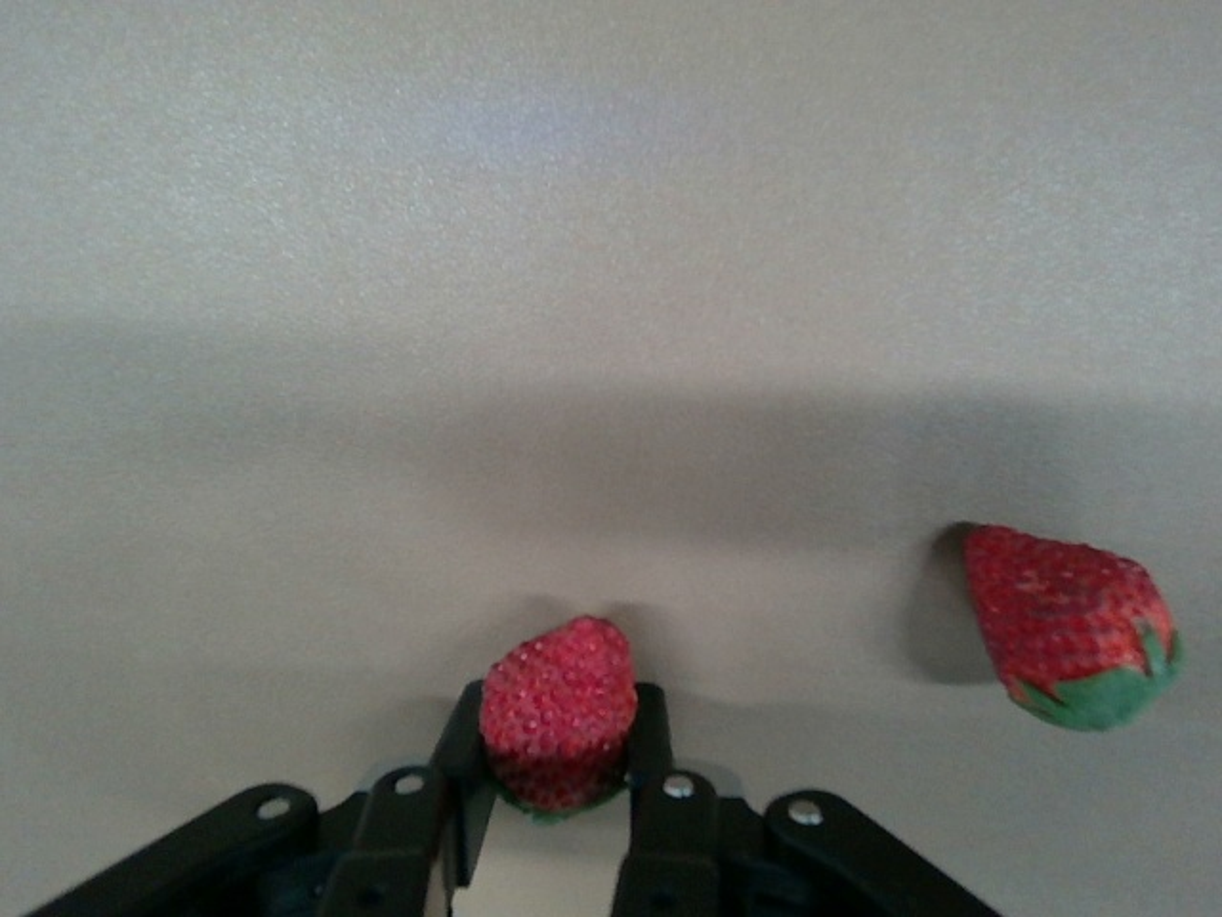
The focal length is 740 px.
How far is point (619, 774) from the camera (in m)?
0.136
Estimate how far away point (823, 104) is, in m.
0.131
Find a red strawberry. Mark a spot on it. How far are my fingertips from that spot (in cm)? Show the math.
Where the fingertips would meet: at (567, 730), depth ≈ 16.4 cm
Red strawberry: at (558, 711), depth ≈ 13.1 cm
Forward = object depth - fingertip depth = 13.1 - 16.4 = -3.3 cm
Right of the fingertips ≈ 0.1 cm
Down from the fingertips ≈ -1.5 cm
Total distance = √(forward² + right² + down²) = √((-3.3)² + 0.1² + (-1.5)²) = 3.6 cm
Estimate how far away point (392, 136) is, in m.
0.133
